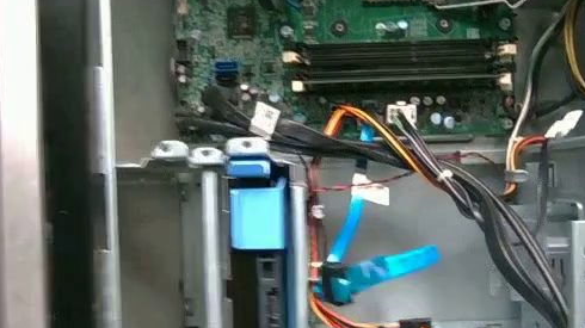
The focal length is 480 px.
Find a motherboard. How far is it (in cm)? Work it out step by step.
Position in the image: (320, 1)
Edge pixels: (177, 12), (514, 16)
Size in pixels = √((514 − 177)² + (16 − 12)²) = 337 px
Physical size ≈ 24.2 cm
Distance = focal length × physical size / size in pixels = 480 × 24.2 / 337 = 34.5 cm
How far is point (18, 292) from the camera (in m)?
0.372
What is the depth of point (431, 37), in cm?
33.9
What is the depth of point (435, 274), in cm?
36.1
